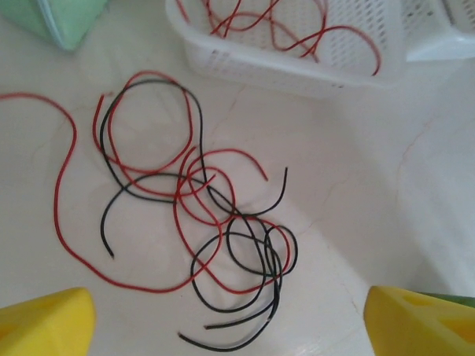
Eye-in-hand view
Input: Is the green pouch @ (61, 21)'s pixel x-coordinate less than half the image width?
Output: yes
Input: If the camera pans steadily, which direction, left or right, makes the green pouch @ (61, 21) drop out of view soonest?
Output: right
